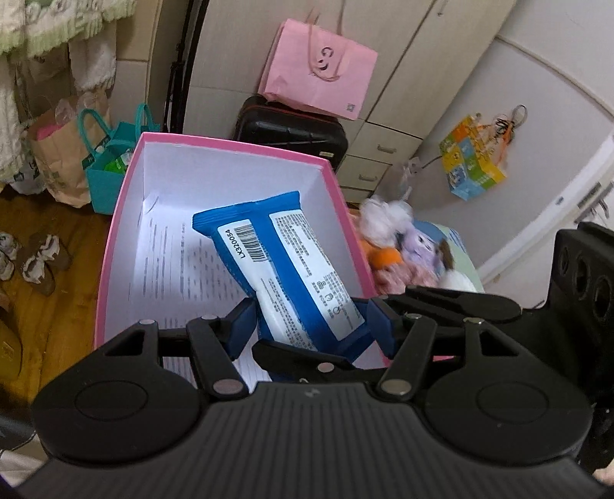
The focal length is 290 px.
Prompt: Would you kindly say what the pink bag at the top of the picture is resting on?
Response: The pink bag is resting on a black case.

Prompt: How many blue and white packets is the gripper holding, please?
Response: Just one.

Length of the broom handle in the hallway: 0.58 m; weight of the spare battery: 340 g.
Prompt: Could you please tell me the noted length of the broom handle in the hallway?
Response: 0.58 m

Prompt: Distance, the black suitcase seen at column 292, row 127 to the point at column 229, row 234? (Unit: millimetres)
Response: Roughly 741 mm

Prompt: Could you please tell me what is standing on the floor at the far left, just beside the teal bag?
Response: It is a brown paper bag.

